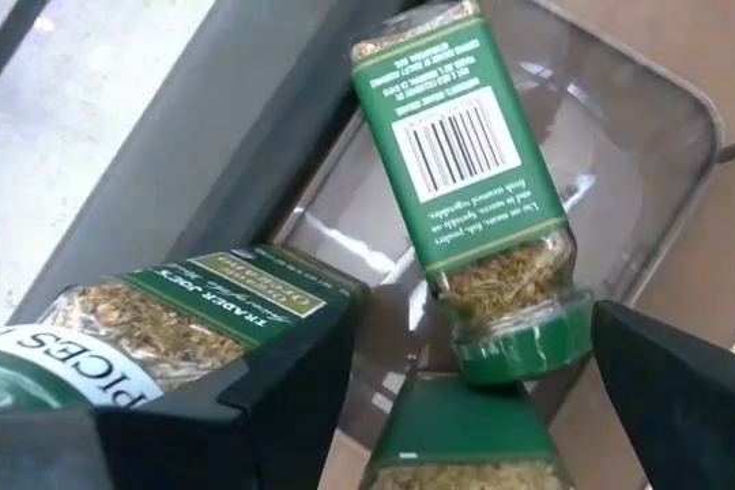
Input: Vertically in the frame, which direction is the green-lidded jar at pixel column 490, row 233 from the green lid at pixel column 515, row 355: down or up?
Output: up
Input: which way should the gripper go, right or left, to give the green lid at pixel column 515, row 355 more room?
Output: left
